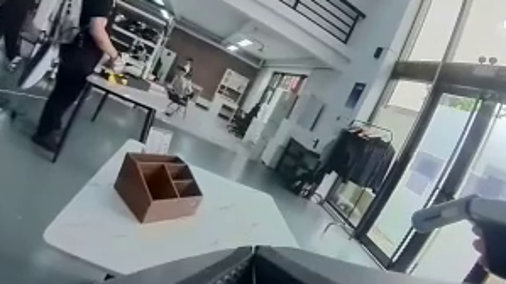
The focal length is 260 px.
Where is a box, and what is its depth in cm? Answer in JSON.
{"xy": [158, 186], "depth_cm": 69.7}
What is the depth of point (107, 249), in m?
0.448
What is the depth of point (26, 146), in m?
1.706
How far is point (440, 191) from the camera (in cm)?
245.8
